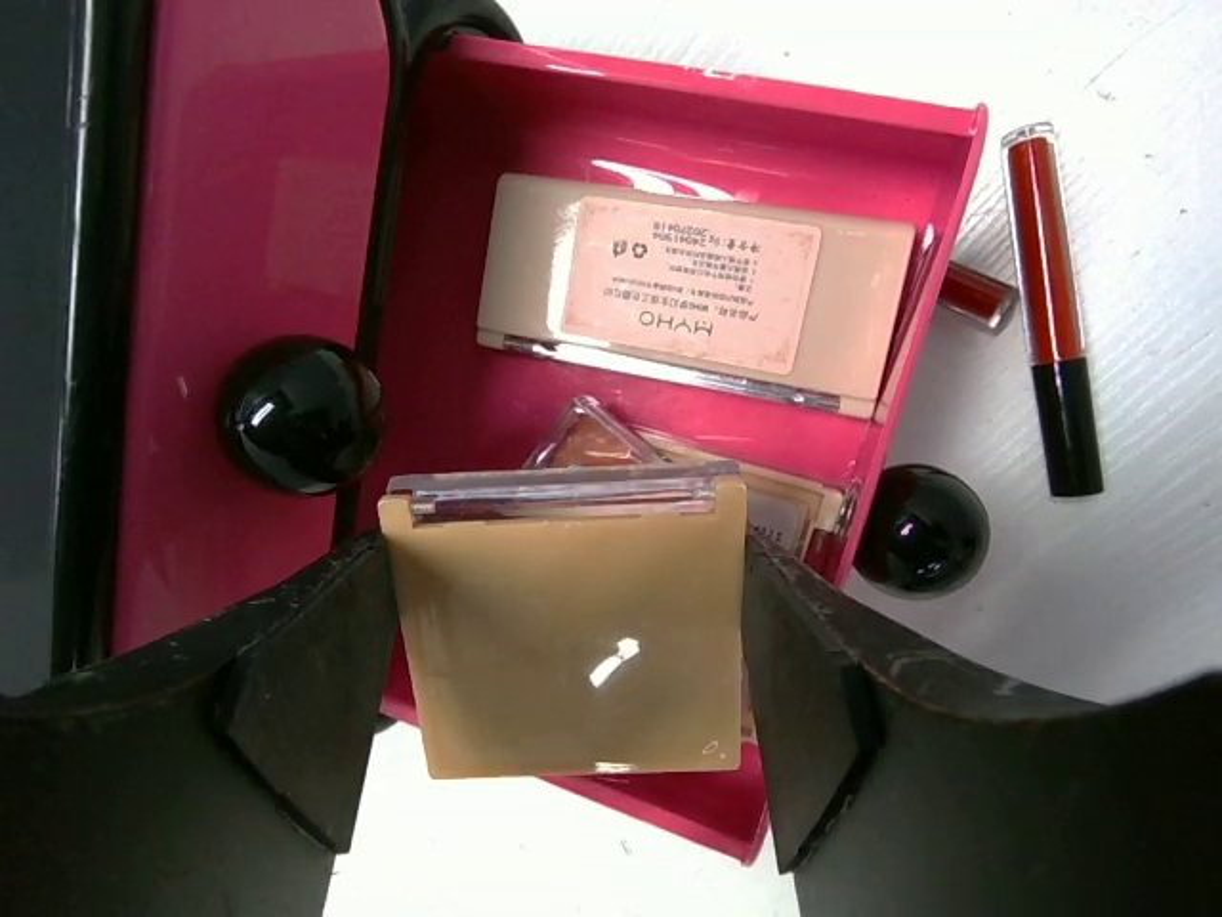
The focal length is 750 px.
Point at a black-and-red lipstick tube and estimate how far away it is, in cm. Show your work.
Position in the image: (1051, 308)
Opposite edges: (1024, 132), (1078, 497)
Apparent size = √((1078 − 1024)² + (497 − 132)²) = 369 px
Physical size ≈ 10.3 cm
Depth = focal length × physical size ÷ apparent size = 750 × 10.3 ÷ 369 = 20.9 cm
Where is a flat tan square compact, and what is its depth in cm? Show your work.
Position in the image: (564, 619)
Opposite edges: (401, 624), (739, 614)
Apparent size = √((739 − 401)² + (624 − 614)²) = 338 px
Physical size ≈ 6.3 cm
Depth = focal length × physical size ÷ apparent size = 750 × 6.3 ÷ 338 = 14.0 cm
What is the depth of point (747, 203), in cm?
18.0
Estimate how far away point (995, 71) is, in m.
0.215
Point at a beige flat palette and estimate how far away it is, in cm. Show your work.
Position in the image: (697, 287)
Opposite edges: (487, 244), (896, 323)
Apparent size = √((896 − 487)² + (323 − 244)²) = 417 px
Physical size ≈ 10.5 cm
Depth = focal length × physical size ÷ apparent size = 750 × 10.5 ÷ 417 = 18.9 cm
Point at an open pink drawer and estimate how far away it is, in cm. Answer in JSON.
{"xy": [669, 115], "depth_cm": 17.4}
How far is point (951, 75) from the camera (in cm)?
22.0
